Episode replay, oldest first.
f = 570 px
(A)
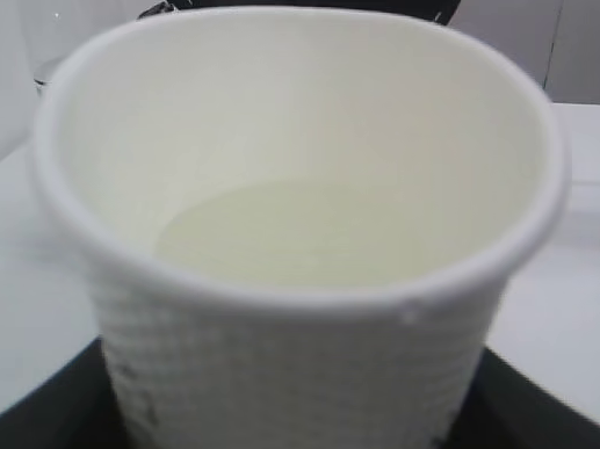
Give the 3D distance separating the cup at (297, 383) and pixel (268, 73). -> 77 millimeters.
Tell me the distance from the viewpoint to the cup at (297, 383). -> 70 millimeters.
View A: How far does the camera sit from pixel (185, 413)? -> 78 millimeters.
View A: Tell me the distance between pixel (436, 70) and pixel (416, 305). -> 63 millimeters.
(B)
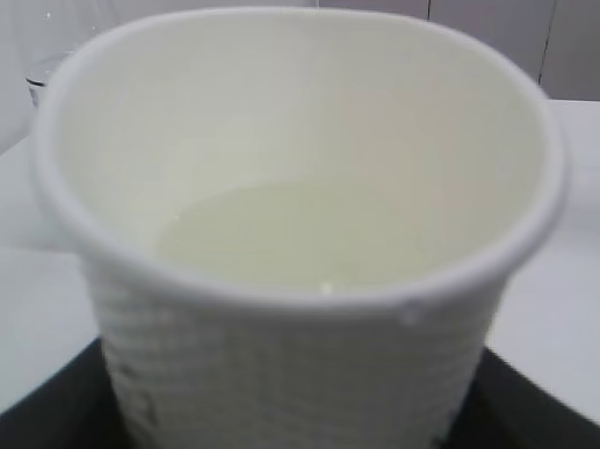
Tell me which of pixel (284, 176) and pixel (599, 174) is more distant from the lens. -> Pixel (599, 174).
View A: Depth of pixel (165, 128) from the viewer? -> 119 millimeters.
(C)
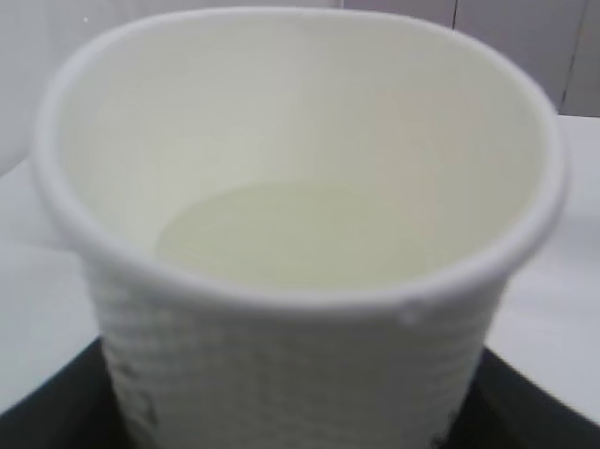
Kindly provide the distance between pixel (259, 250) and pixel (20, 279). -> 309 millimeters.
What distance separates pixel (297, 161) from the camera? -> 136 millimeters.
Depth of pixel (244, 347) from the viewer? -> 66 millimeters.
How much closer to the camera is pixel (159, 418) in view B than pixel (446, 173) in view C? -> 36 millimeters.
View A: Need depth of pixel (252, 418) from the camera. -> 75 millimeters.
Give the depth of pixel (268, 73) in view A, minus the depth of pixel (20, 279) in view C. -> -265 millimeters.
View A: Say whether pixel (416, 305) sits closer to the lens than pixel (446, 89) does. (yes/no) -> Yes.
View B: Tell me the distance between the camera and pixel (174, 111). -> 121 millimeters.
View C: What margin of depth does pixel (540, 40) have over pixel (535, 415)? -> 1768 millimeters.
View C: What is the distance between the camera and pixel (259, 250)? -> 143 millimeters.
